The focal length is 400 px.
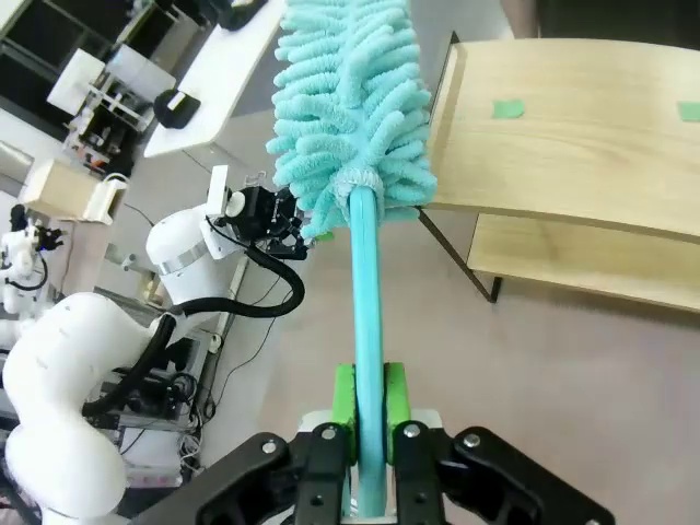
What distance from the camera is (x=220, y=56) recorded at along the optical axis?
3.912 ft

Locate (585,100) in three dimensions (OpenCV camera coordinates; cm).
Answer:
(20.3, -14.2, 26.2)

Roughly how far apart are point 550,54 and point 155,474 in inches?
90.82

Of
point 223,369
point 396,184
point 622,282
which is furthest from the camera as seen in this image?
point 223,369

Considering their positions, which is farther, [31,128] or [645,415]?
[31,128]

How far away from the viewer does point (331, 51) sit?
0.502 ft

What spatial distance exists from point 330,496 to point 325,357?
70.7cm

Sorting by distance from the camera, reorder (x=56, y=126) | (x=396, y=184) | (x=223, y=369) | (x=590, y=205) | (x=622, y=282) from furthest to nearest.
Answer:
(x=56, y=126) > (x=223, y=369) > (x=622, y=282) > (x=590, y=205) > (x=396, y=184)

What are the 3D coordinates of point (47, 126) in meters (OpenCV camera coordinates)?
(-2.492, -1.263, 2.616)

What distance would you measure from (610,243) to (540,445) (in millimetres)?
297

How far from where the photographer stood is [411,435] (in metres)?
0.103

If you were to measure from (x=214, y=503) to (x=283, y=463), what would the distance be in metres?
0.022

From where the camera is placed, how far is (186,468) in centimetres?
200.0

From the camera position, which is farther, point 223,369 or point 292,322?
point 223,369

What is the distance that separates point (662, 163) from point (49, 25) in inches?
158.10

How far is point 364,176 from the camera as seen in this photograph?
14.2cm

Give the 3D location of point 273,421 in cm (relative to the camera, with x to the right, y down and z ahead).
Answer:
(-13.7, 31.8, 81.1)

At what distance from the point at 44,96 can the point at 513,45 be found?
370.4 cm

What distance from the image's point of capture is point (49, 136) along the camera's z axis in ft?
8.669

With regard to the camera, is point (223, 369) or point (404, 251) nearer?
point (404, 251)

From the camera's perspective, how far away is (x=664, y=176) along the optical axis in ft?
0.684

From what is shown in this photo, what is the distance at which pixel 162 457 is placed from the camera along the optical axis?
6.302 ft

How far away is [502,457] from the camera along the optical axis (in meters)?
0.089
